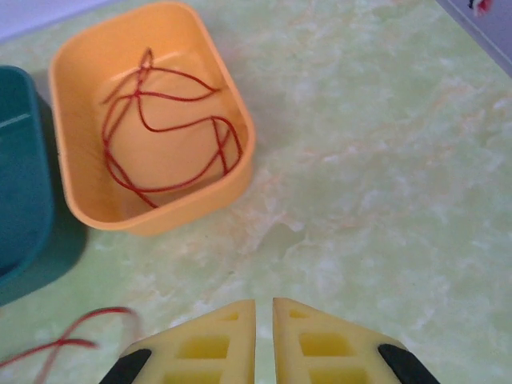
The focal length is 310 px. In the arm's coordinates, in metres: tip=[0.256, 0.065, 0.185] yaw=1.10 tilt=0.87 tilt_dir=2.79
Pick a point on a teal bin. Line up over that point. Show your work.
Teal bin: at (26, 128)
Going straight down, the gripper lands at: (296, 327)
Error right in the picture: about -0.305 m
Error up in the picture: about 0.223 m
Picture right, in the arm's axes = (cos(yaw), sin(yaw)) = (cos(1.10), sin(1.10)) = (0.454, 0.891)
Picture up, in the arm's axes = (-sin(yaw), cos(yaw)) = (-0.891, 0.454)
Move = error right * picture right + error up * picture up = -0.305 * (0.454, 0.891) + 0.223 * (-0.891, 0.454) = (-0.337, -0.171) m
New position = tip + move = (0.256, 0.065) + (-0.337, -0.171) = (-0.081, -0.106) m
Length of the move = sqrt((-0.337)^2 + (-0.171)^2) = 0.378 m
Lined up before moving (within 0.02 m)? 0.378 >= 0.02, so no
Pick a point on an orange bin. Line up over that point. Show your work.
Orange bin: at (106, 62)
Going straight down, the gripper lands at: (296, 327)
Error right in the picture: about -0.200 m
Error up in the picture: about 0.287 m
Picture right, in the arm's axes = (cos(yaw), sin(yaw)) = (cos(1.10), sin(1.10)) = (0.454, 0.891)
Picture up, in the arm's axes = (-sin(yaw), cos(yaw)) = (-0.891, 0.454)
Move = error right * picture right + error up * picture up = -0.200 * (0.454, 0.891) + 0.287 * (-0.891, 0.454) = (-0.347, -0.048) m
New position = tip + move = (0.256, 0.065) + (-0.347, -0.048) = (-0.091, 0.017) m
Length of the move = sqrt((-0.347)^2 + (-0.048)^2) = 0.350 m
Lined up before moving (within 0.02 m)? 0.350 >= 0.02, so no
